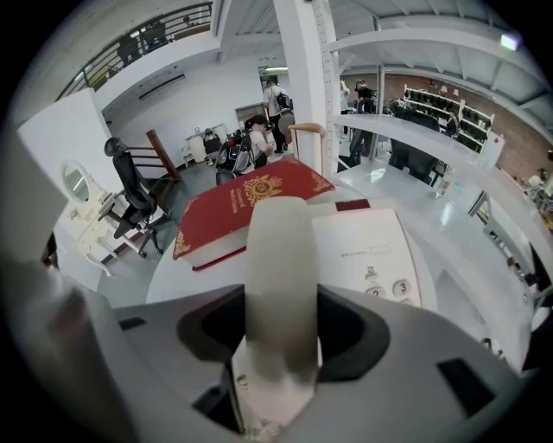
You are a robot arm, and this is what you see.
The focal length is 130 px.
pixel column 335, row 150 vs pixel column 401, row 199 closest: pixel column 401, row 199
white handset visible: true
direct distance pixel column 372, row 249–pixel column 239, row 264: 17.4 cm
